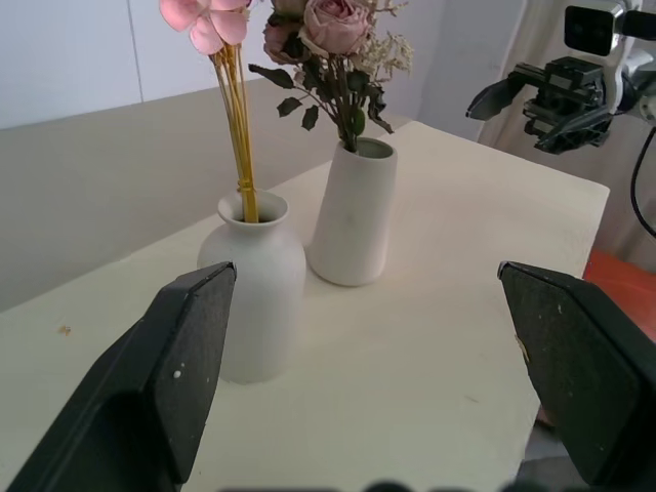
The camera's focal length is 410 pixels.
Which one's nearer, the spot at pixel (477,155) or the spot at pixel (295,78)? -> The spot at pixel (295,78)
From the spot at pixel (445,383), how far is the spot at pixel (478,113)? -> Around 26 centimetres
How far is the spot at pixel (445,383) from where the picture was taken? -> Around 33 centimetres
For the log: distance between the spot at pixel (378,149) and the spot at pixel (413,135)? -> Around 45 centimetres
